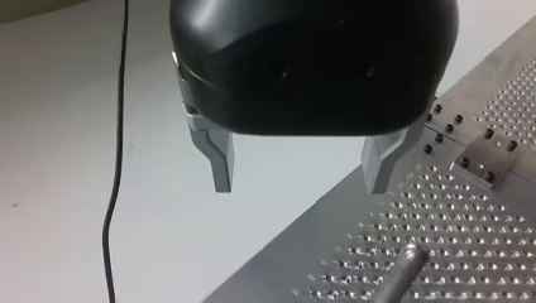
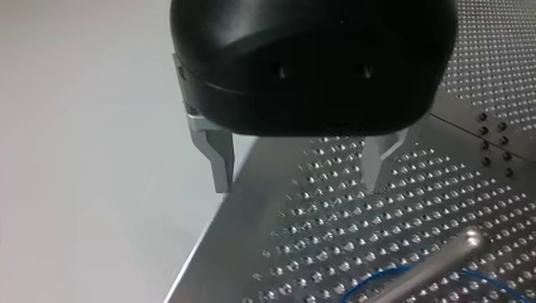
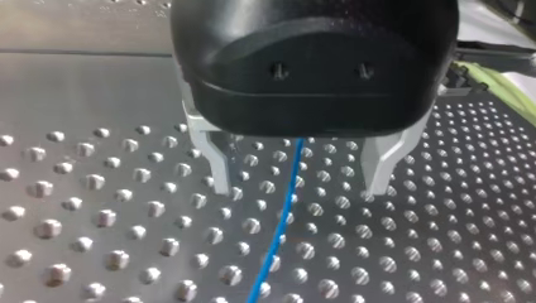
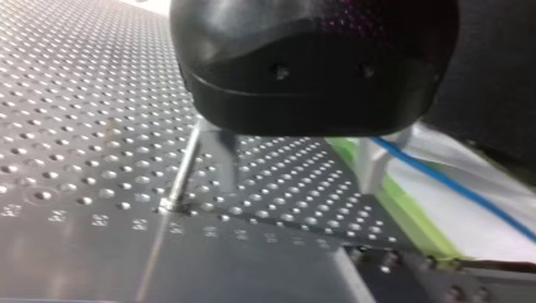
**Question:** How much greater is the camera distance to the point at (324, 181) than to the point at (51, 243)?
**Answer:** 174 millimeters.

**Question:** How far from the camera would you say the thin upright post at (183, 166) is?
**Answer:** 225 millimeters.

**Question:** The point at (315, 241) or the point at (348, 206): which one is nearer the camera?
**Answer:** The point at (315, 241).

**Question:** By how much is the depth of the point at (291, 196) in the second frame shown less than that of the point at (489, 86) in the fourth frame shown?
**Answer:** 404 millimeters.

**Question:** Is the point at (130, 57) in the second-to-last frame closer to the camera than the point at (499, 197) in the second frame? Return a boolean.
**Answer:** True

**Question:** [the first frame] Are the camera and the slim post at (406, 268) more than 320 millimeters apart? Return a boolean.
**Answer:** False

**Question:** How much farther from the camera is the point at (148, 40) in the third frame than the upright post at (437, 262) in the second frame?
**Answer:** 87 millimeters.

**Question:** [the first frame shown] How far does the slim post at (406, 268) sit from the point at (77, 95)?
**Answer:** 476 millimeters.

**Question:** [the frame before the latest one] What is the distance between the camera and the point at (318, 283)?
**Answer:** 171 millimeters.

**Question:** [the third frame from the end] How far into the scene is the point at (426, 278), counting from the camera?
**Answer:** 183 millimeters.

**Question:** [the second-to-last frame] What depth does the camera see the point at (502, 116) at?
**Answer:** 387 millimeters.

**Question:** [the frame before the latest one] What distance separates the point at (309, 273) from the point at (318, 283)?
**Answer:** 6 millimeters.

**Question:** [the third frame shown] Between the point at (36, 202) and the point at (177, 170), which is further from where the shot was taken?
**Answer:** The point at (177, 170).

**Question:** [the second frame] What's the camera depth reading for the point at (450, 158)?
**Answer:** 446 millimeters.

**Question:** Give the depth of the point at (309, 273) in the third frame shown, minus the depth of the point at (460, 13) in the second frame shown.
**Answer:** -548 millimeters.

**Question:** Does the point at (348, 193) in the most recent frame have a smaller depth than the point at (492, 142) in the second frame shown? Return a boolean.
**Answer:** True

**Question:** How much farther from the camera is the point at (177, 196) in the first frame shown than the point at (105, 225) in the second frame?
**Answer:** 113 millimeters.

